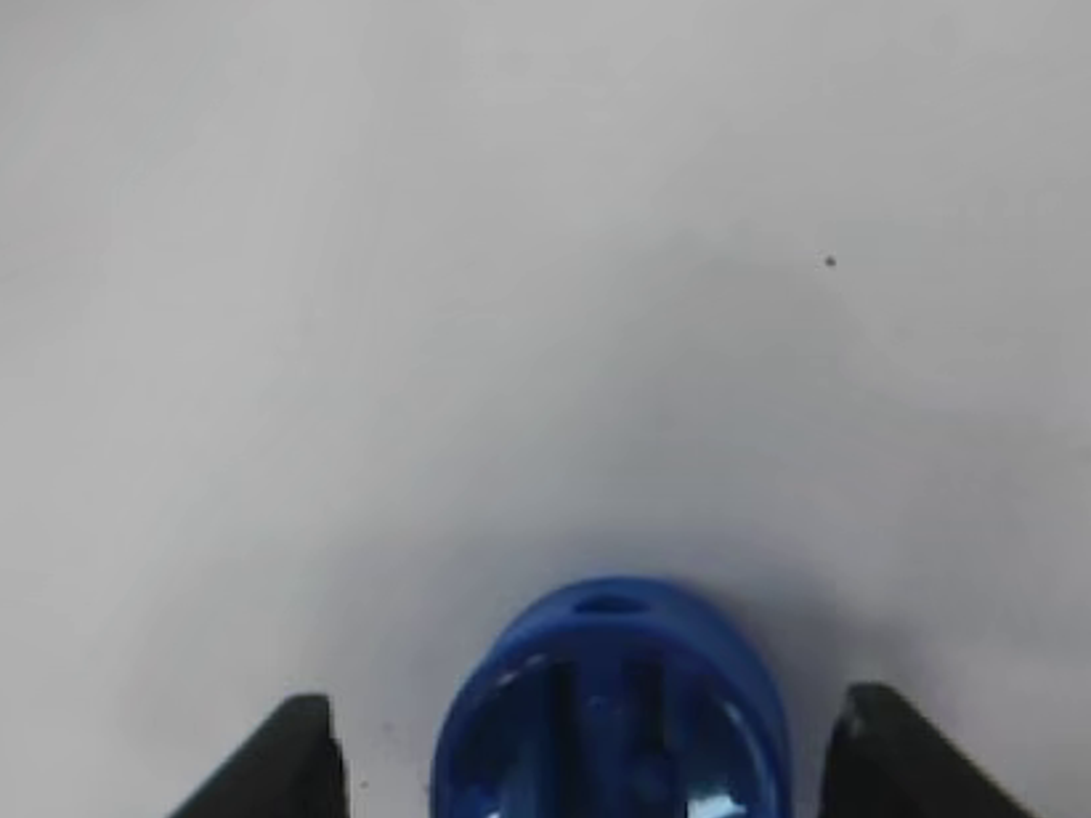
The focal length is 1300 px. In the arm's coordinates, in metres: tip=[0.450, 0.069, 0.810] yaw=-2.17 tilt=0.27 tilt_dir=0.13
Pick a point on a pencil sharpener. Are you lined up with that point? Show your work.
Pencil sharpener: at (614, 787)
Where the gripper would land: (587, 693)
Offset right in the picture ≈ 0.003 m
Offset up in the picture ≈ -0.010 m
Picture right, in the arm's axes = (cos(yaw), sin(yaw)) = (cos(-2.17), sin(-2.17)) = (-0.564, -0.826)
Picture up, in the arm's axes = (-sin(yaw), cos(yaw)) = (0.826, -0.564)
Move = offset right · picture right + offset up · picture up = 0.003 · (-0.564, -0.826) + (-0.010) · (0.826, -0.564) = (-0.010, 0.003) m
New position = tip + move = (0.450, 0.069) + (-0.010, 0.003) = (0.440, 0.072) m
Distance to move = √((-0.010)² + 0.003²) = 0.010 m
Lined up (within 0.02 m)? 0.010 < 0.02, so yes
